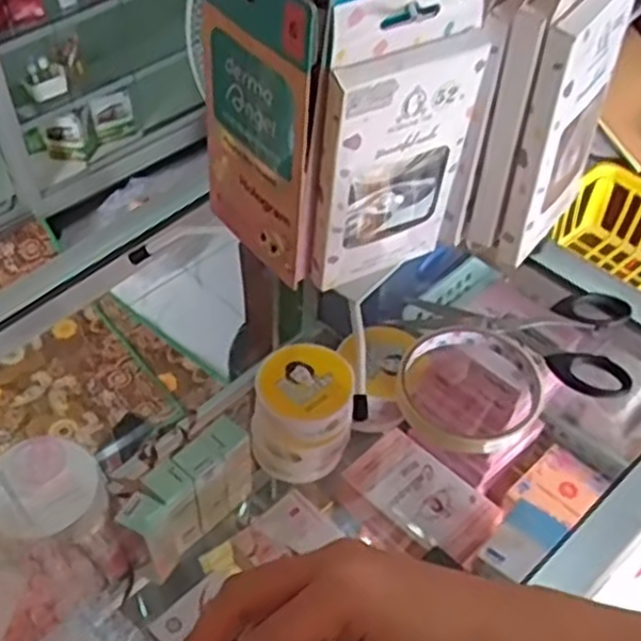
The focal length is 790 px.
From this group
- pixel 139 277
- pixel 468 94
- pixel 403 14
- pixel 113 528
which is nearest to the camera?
pixel 403 14

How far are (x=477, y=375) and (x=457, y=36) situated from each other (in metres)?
0.29

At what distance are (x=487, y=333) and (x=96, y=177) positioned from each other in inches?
62.92

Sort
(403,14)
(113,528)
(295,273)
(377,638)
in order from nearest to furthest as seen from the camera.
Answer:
(377,638) < (403,14) < (295,273) < (113,528)

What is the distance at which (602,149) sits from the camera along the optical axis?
1.04 metres

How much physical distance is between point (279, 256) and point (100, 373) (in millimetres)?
1426

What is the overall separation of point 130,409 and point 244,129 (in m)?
1.39

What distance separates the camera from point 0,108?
5.687 ft

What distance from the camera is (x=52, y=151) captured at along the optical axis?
202.3 cm

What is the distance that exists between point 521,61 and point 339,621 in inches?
9.51

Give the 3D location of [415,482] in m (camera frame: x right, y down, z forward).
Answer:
(0.078, 0.134, 0.644)

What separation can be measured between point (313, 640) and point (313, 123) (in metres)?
0.21

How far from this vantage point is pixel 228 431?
617 mm

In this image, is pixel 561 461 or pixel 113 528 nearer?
pixel 113 528

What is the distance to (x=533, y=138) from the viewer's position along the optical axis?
1.230ft

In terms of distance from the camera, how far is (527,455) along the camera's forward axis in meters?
0.71

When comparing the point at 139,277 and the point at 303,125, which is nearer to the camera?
the point at 303,125

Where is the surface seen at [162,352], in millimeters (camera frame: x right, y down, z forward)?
(-362, 74, 1784)

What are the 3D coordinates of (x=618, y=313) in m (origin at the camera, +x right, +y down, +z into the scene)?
(0.188, -0.002, 0.528)

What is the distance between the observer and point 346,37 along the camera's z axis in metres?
0.32

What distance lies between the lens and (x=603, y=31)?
1.183ft

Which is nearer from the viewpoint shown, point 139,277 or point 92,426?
point 92,426

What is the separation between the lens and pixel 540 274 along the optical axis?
55.6 centimetres
